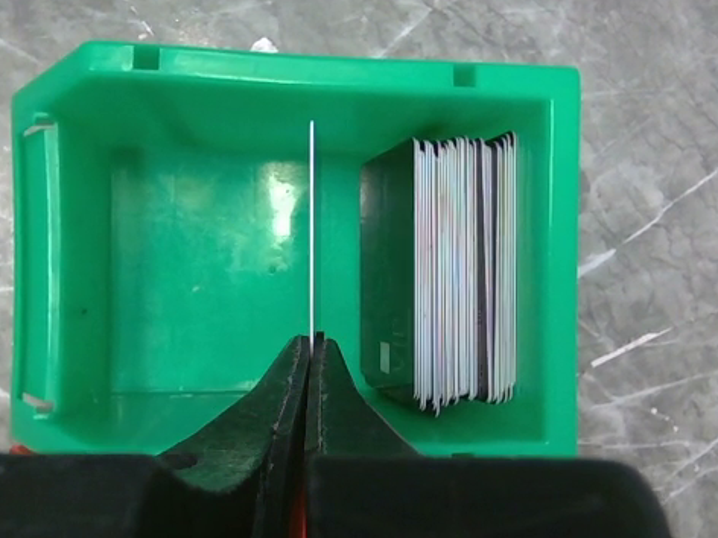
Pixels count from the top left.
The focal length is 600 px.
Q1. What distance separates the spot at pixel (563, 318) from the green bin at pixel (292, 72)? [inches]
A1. I get 4.2 in.

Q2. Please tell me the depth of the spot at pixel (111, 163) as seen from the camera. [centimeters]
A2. I'd say 23.2 cm.

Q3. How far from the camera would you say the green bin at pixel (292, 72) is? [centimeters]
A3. It's about 16.7 cm away.

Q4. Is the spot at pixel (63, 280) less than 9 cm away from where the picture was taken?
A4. no

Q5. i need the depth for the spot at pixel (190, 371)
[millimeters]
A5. 237 mm, roughly.

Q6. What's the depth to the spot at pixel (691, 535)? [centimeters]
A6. The camera is 26.7 cm from the spot at pixel (691, 535).

